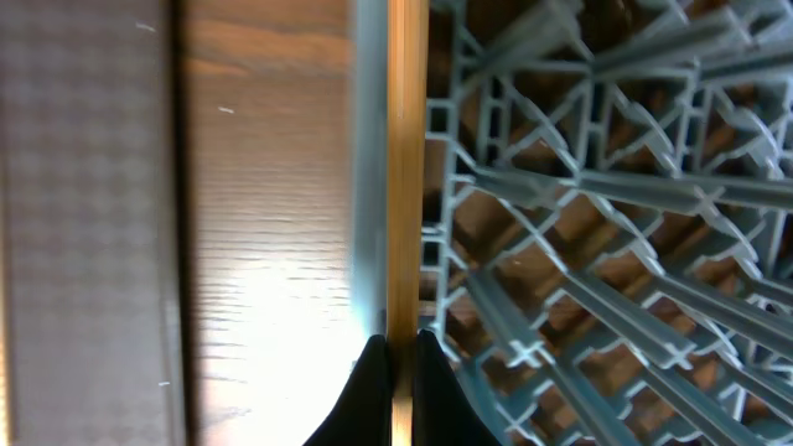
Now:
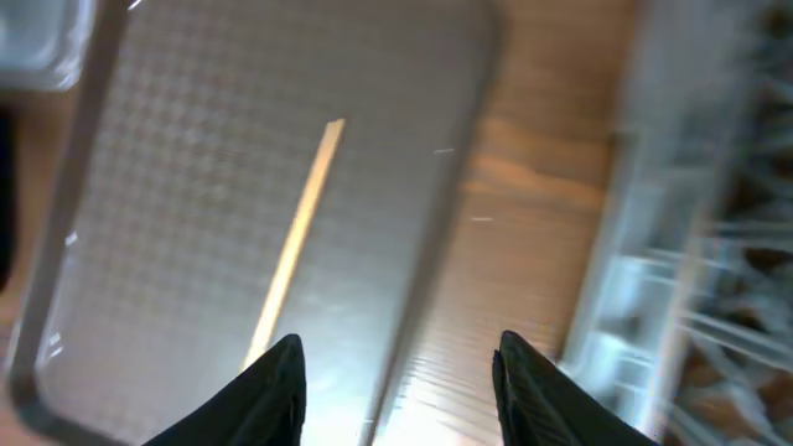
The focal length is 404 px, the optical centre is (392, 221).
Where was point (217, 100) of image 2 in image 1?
out of view
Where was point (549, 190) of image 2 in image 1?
[299, 53]
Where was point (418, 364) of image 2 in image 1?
[201, 308]
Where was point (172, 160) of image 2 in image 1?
out of view
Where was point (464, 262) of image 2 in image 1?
[218, 171]
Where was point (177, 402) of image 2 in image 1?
out of view
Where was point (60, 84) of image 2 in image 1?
out of view
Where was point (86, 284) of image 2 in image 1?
out of view
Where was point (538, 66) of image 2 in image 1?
out of view
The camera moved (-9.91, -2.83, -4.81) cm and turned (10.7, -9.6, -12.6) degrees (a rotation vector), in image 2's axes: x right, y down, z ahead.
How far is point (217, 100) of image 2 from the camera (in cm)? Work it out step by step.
Match in image 1: out of view, so can't triangulate
Estimated depth ≈ 30.0 cm
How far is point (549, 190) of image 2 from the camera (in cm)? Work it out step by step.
Match in image 1: (299, 53)
Lens distortion: small
With the camera's turn undone = (299, 53) rotated by (-10.7, 9.6, 12.6) degrees = (399, 130)
Disparity in x = 399 − 549 = -150 px
Pixels from centre = 399 − 392 = 7 px
Depth = (focal length × move right − pixels from centre × move ahead) ÷ disparity = (404 × (-9.91) − 7 × (-4.81)) ÷ (-150) = (-4003.64 − (-33.67)) ÷ (-150) = -3969.97 ÷ (-150) = 26.5 cm
